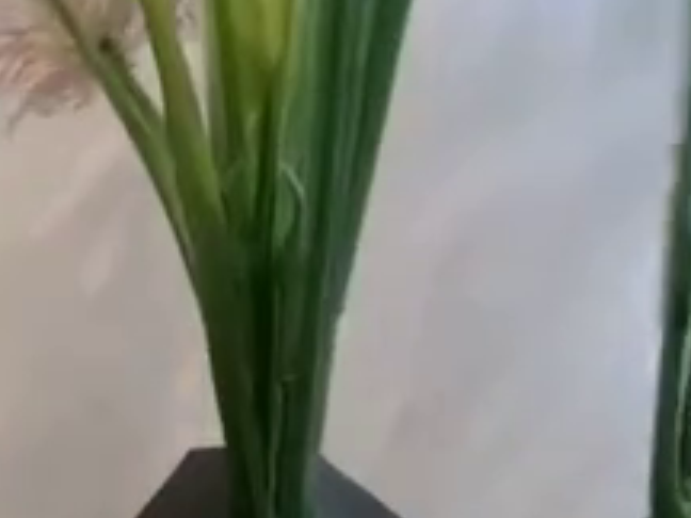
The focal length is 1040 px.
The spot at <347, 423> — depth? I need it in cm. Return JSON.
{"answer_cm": 19.0}
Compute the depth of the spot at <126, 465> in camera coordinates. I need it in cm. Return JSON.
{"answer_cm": 17.0}
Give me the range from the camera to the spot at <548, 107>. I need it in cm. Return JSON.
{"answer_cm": 25.3}
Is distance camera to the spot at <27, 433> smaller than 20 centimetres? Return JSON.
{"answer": true}
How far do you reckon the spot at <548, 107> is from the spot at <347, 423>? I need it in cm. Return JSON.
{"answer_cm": 10.0}
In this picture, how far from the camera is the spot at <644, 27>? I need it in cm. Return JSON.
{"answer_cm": 28.0}
